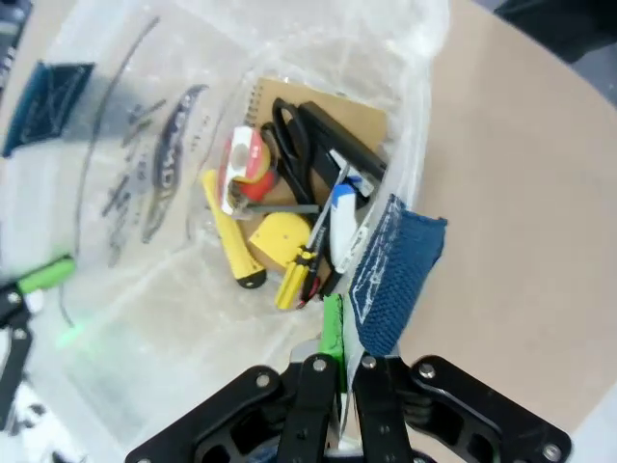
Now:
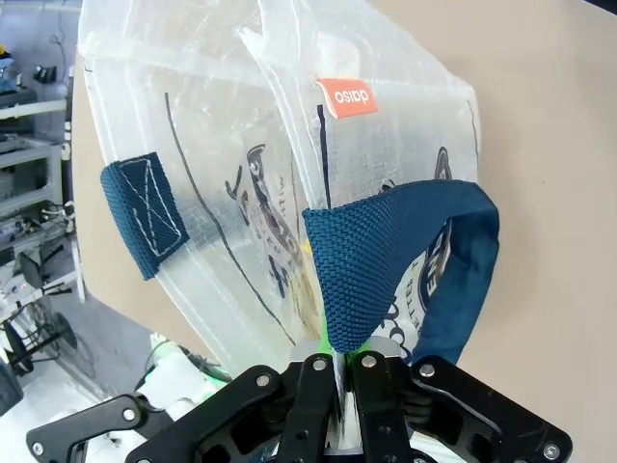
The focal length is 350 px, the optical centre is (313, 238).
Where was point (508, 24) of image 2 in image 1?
[443, 34]
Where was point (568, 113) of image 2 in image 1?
[476, 118]
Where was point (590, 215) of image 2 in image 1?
[478, 211]
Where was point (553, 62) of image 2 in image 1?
[474, 74]
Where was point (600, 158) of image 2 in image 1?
[497, 164]
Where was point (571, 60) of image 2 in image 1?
[491, 76]
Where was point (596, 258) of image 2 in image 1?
[477, 253]
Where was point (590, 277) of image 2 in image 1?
[469, 269]
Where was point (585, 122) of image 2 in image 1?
[490, 130]
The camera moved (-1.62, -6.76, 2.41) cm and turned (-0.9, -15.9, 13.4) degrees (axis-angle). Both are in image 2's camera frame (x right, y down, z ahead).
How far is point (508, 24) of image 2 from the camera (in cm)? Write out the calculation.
Same point in image 1: (443, 34)
Lens distortion: too large to triangulate
Estimated depth ≈ 26.5 cm
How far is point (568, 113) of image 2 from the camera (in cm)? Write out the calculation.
Same point in image 1: (476, 118)
Lens distortion: too large to triangulate
Estimated depth ≈ 26.8 cm
